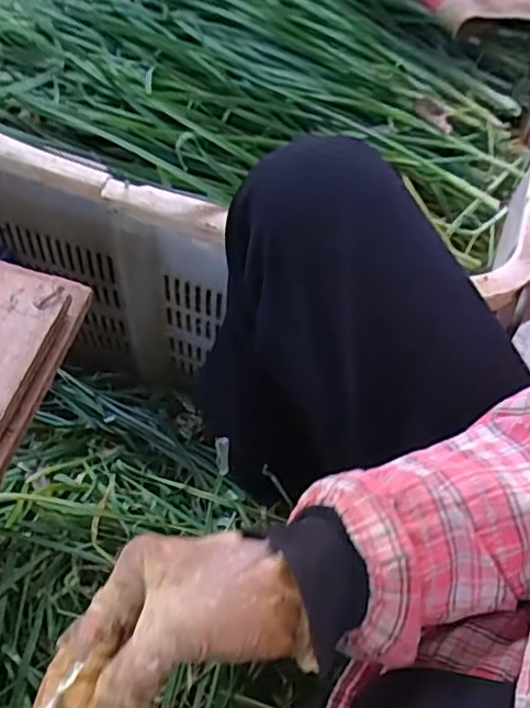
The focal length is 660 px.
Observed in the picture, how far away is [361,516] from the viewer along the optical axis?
10.99 inches

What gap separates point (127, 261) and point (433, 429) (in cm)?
34.7

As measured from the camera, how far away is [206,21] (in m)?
0.648

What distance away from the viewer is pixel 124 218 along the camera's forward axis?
1.893ft

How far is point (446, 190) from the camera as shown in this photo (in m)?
0.652

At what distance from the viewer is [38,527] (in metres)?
0.525

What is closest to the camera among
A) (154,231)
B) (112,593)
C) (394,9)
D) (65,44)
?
(112,593)

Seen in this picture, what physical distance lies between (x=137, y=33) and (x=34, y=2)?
100mm

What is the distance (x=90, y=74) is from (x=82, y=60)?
1.7 centimetres

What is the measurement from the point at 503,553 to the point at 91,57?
0.548 m

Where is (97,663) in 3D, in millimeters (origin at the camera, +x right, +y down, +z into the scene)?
(-70, 129, 252)

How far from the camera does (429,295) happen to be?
1.441 feet

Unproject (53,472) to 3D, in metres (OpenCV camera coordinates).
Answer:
(-0.196, 0.111, 0.586)

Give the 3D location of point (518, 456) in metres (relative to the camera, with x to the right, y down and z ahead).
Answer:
(0.123, 0.052, 0.323)

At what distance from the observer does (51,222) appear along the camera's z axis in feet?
2.108

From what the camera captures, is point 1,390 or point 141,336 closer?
point 1,390

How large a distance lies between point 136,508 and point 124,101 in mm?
350

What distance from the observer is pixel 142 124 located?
1.977ft

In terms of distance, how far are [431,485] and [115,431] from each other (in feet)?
1.429

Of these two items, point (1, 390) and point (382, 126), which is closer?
point (1, 390)

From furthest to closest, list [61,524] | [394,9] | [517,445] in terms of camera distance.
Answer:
[394,9], [61,524], [517,445]

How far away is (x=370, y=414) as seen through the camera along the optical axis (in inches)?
17.79

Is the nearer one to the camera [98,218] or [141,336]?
[98,218]
